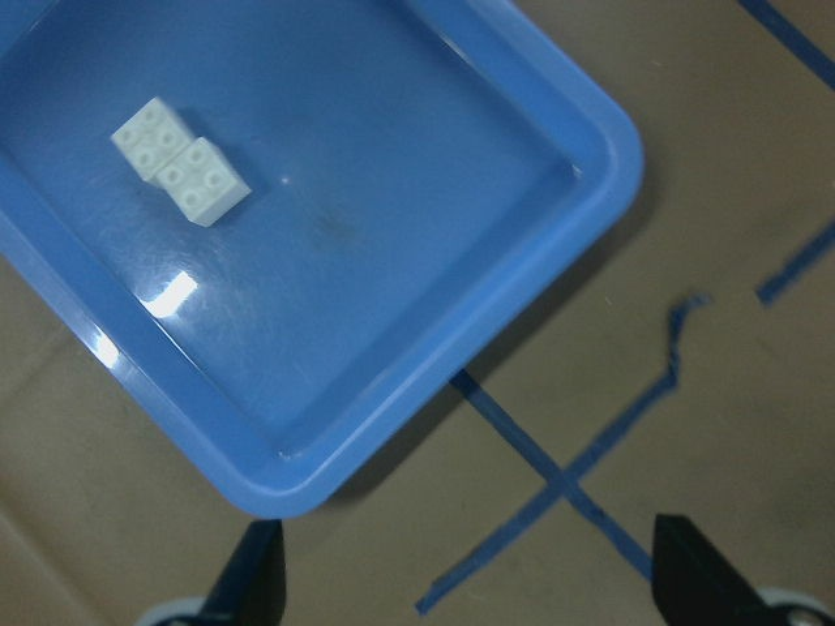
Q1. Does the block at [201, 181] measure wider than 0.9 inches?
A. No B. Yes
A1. B. Yes

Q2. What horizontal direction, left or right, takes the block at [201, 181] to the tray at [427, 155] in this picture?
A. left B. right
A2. B. right

